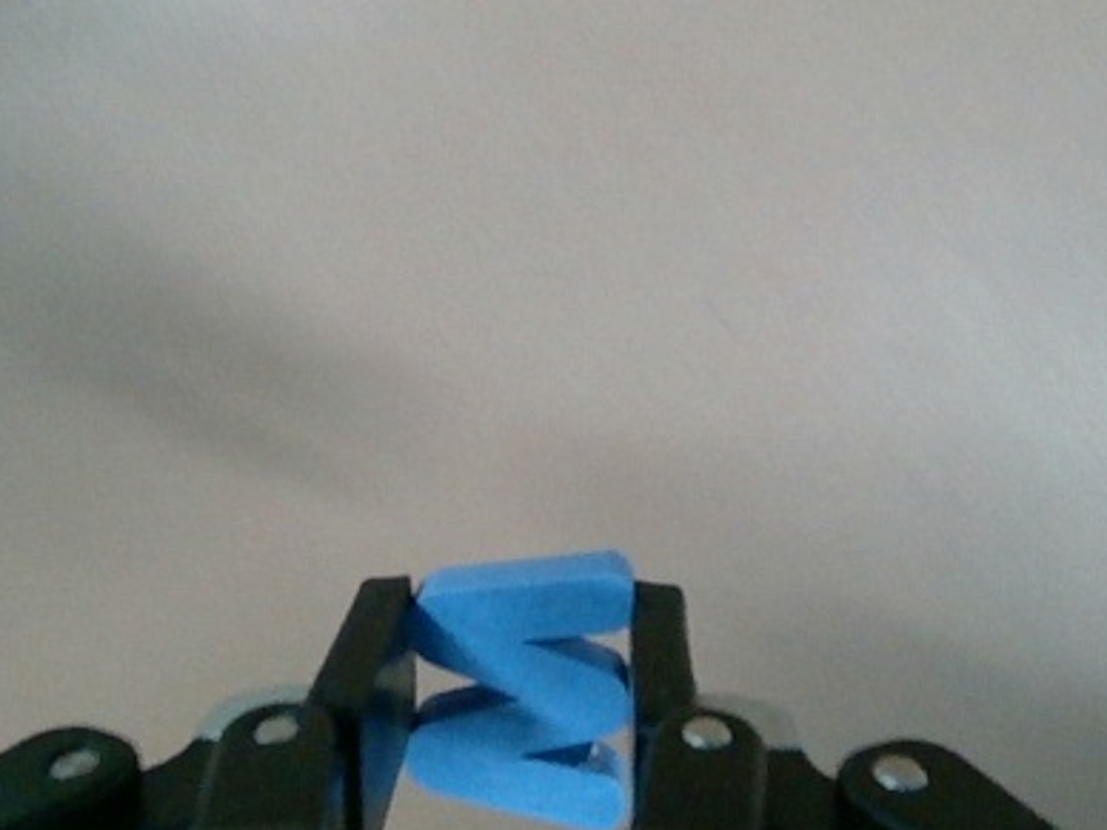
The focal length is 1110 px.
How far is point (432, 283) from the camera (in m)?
0.288
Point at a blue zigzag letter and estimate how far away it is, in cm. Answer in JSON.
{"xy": [512, 743], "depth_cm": 14.9}
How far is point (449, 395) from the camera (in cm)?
29.0
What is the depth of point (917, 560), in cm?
30.0
